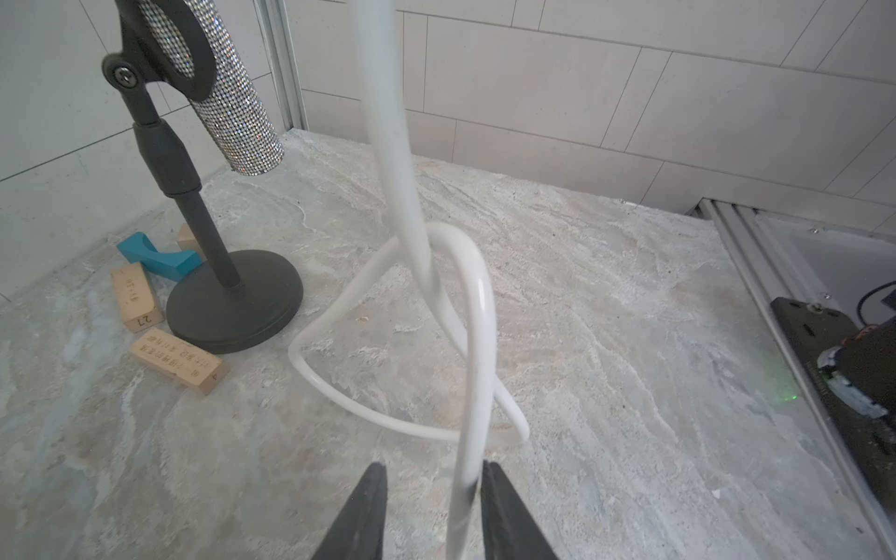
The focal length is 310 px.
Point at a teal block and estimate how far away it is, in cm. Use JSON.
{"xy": [157, 260], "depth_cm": 29.8}
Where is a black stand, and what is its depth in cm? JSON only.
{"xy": [232, 301], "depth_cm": 28.2}
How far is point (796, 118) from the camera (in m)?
0.42
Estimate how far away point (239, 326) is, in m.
0.27
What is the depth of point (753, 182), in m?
0.48
